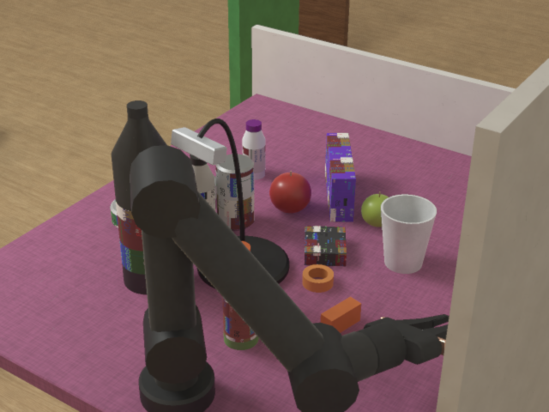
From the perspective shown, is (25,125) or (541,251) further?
(25,125)

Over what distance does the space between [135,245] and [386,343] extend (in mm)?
450

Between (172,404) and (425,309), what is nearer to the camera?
(172,404)

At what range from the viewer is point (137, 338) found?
1337 mm

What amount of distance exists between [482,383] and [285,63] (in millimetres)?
1225

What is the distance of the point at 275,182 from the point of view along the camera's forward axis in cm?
161.2

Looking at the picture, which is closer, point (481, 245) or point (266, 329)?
point (481, 245)

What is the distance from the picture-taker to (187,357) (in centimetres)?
114.9

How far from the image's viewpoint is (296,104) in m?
2.025

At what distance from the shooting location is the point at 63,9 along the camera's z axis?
477.8cm

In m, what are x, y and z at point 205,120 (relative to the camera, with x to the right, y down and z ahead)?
(-0.281, -0.348, 3.661)

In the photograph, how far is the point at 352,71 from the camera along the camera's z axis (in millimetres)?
1900

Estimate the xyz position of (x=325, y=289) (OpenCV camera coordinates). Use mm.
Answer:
(82, 134, 1436)

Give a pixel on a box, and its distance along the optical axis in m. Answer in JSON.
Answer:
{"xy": [325, 245], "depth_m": 1.503}

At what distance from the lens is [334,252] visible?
1486mm

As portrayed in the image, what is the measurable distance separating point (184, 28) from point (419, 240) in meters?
3.318

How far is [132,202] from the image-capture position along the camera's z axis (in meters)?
1.022

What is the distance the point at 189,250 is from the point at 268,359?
0.315 metres
